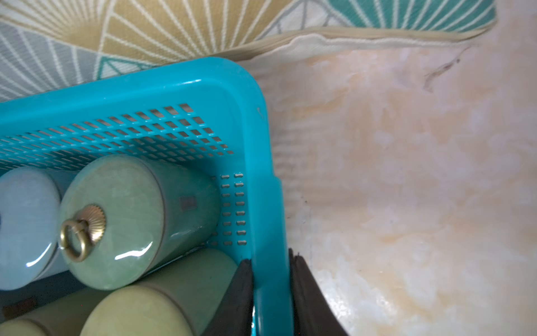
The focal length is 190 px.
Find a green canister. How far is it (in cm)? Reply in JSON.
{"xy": [140, 209], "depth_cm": 11.8}
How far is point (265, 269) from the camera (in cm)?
8.3
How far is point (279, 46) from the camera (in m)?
0.13
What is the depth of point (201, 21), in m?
0.10
